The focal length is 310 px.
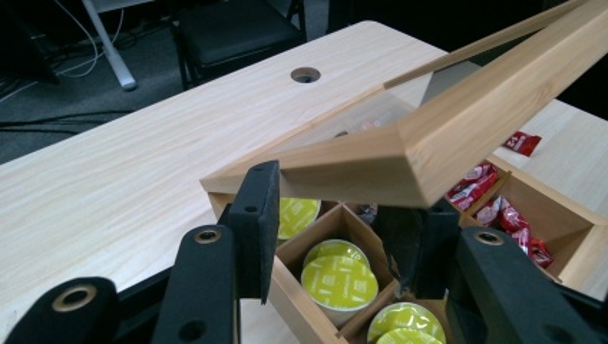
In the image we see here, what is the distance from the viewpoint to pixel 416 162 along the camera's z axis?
0.233ft

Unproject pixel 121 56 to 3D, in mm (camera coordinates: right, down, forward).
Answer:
(-1061, -671, 1791)

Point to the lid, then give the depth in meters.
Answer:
[459, 122], 0.078 meters

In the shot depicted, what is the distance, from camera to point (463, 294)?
0.233ft

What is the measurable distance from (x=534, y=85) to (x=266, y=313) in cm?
24.8

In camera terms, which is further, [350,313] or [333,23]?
[333,23]

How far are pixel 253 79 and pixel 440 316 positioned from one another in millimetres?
427

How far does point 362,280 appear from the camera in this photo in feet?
0.719

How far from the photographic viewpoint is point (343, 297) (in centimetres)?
20.4

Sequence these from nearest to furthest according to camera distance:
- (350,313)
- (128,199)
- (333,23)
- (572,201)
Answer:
(350,313)
(572,201)
(128,199)
(333,23)

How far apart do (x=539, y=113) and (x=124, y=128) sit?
58.6 centimetres

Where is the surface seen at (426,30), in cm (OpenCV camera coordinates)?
(48.2, -55.7, 121.8)

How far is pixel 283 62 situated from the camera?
543 mm

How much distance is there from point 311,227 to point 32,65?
1695 millimetres

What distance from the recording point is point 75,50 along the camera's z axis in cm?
181.5

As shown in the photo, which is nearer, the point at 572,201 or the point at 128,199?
the point at 572,201

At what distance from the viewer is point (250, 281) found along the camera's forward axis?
7.8cm

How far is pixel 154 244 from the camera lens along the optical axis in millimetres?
308
